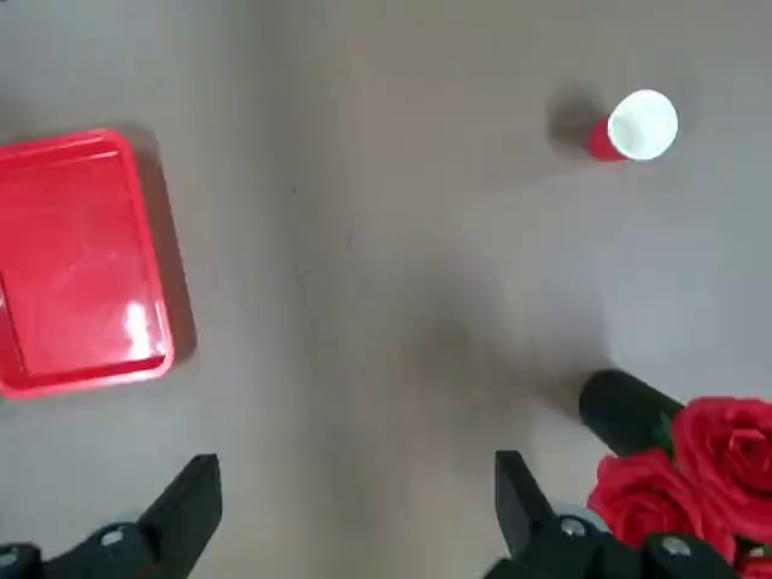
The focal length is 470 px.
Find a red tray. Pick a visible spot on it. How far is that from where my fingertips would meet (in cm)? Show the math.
Where the fingertips would meet: at (362, 455), depth ≈ 15.6 cm
Red tray: at (85, 320), depth ≈ 64.4 cm
Forward = object depth − fingertip depth = 64.4 − 15.6 = 48.8 cm
Right of the fingertips ≈ -41.2 cm
Down from the fingertips ≈ -1.5 cm
Distance = √(forward² + right² + down²) = √(48.8² + (-41.2)² + (-1.5)²) = 63.9 cm
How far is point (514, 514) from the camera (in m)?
0.117
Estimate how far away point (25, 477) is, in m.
0.672
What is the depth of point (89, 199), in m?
0.628
